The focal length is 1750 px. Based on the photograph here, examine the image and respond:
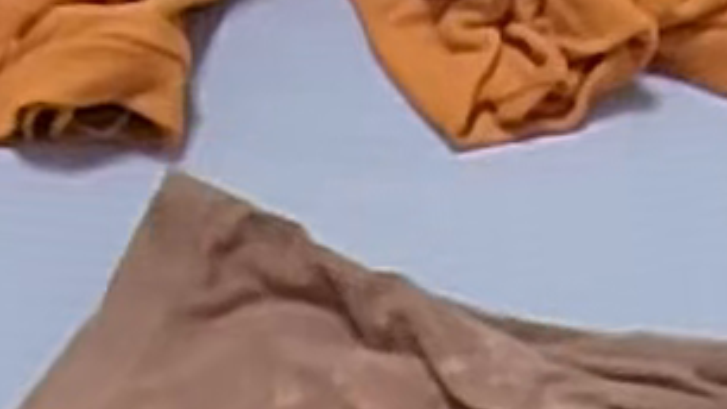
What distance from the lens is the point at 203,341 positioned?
0.456m

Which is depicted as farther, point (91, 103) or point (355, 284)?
point (91, 103)

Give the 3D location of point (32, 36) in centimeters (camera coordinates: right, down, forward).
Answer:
(-9.9, -5.0, 52.1)

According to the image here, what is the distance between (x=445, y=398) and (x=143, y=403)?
0.076 meters

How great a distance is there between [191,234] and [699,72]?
162 millimetres

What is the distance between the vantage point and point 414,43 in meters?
0.532

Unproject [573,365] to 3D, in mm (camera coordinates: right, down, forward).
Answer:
(52, 40, 440)

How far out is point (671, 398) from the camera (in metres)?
0.433

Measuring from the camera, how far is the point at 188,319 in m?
0.460

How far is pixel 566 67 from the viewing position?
51.5cm

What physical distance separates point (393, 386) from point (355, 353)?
0.043ft

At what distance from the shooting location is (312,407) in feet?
1.458

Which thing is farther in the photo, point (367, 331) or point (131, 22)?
point (131, 22)

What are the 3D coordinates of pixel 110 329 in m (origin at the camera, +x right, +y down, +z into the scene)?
(-0.067, 0.033, 0.463)

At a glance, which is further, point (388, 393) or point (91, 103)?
point (91, 103)

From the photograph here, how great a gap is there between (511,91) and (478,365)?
10.7 cm

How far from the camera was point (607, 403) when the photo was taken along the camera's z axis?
433 mm

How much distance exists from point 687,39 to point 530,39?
0.045 metres

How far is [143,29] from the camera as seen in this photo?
1.662 feet

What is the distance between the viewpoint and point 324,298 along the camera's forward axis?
0.456m
